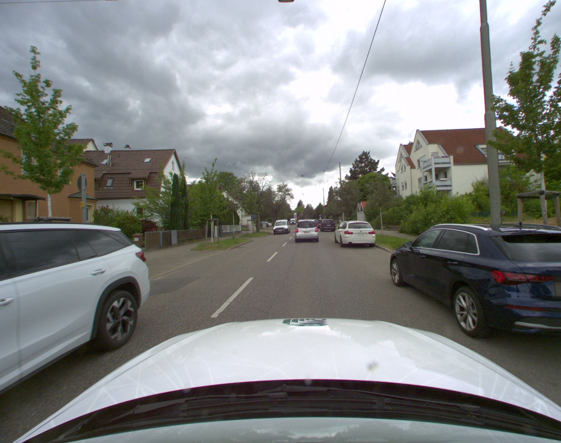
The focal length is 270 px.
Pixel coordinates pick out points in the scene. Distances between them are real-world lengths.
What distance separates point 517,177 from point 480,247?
30.4 meters

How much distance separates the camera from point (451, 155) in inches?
1191

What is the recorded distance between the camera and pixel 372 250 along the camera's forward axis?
42.1ft

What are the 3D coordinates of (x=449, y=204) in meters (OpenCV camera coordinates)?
(9.85, -0.96, 14.87)

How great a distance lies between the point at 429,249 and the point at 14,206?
22.5 meters

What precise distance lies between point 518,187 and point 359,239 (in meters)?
20.5

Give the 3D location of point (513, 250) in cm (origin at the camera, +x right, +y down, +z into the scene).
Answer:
(281, 34, 301)

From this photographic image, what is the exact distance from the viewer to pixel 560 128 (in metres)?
5.08

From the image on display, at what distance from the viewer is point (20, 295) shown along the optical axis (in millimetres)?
2497

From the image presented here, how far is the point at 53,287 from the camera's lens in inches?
110

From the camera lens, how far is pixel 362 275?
7.12 meters

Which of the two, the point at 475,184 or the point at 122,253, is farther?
the point at 475,184

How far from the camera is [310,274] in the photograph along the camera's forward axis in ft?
24.5

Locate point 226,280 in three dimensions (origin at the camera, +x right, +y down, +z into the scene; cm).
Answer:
(-144, 158, 748)

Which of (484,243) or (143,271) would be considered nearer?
(484,243)

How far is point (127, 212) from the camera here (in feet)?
78.6

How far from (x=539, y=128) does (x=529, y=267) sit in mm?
4360

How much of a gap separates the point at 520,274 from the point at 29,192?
24.0 m

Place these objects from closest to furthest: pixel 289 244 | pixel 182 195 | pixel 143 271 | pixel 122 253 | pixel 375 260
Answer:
pixel 122 253 → pixel 143 271 → pixel 375 260 → pixel 289 244 → pixel 182 195

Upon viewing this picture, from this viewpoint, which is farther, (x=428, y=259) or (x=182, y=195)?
(x=182, y=195)

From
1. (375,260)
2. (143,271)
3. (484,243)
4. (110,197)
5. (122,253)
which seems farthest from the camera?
(110,197)

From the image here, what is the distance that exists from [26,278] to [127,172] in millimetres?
30159

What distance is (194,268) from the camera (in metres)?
10.3
